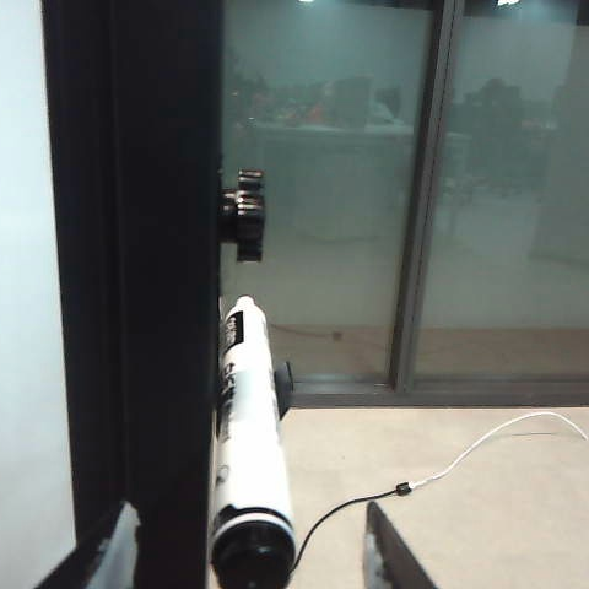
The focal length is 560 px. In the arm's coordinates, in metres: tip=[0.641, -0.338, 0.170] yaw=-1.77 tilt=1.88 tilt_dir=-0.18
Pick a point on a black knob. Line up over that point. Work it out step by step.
Black knob: at (242, 205)
Where the gripper would land: (249, 530)
Error right in the picture ≈ -0.008 m
Error up in the picture ≈ 0.045 m
Picture right, in the arm's axes = (cos(yaw), sin(yaw)) = (cos(-1.77), sin(-1.77)) = (-0.198, -0.980)
Picture up, in the arm's axes = (-sin(yaw), cos(yaw)) = (0.980, -0.198)
Move = error right · picture right + error up · picture up = -0.008 · (-0.198, -0.980) + 0.045 · (0.980, -0.198) = (0.046, -0.001) m
New position = tip + move = (0.641, -0.338) + (0.046, -0.001) = (0.687, -0.339) m
Length of the move = √(0.046² + (-0.001)²) = 0.046 m
Already lined up (within 0.02 m)? 0.046 ≥ 0.02, so no
